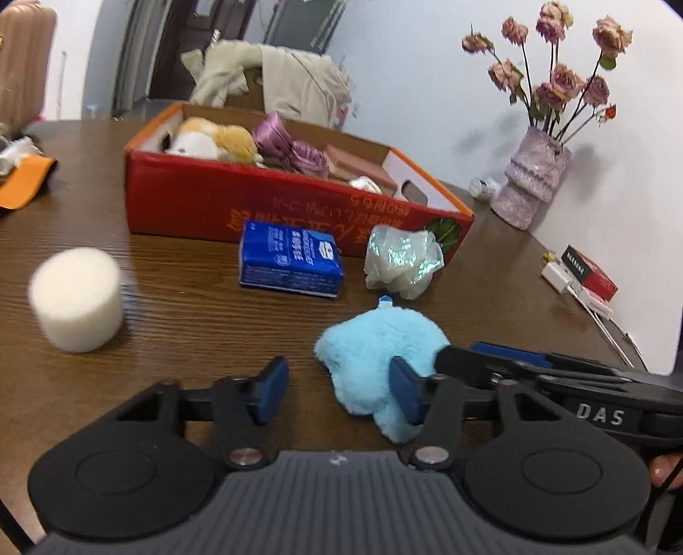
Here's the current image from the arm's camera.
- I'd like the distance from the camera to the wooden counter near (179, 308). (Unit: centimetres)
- Around 18.4 cm.
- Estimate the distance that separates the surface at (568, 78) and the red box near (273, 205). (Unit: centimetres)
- Around 62.2 cm.
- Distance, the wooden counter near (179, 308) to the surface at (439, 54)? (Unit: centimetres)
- Around 138.9 cm.
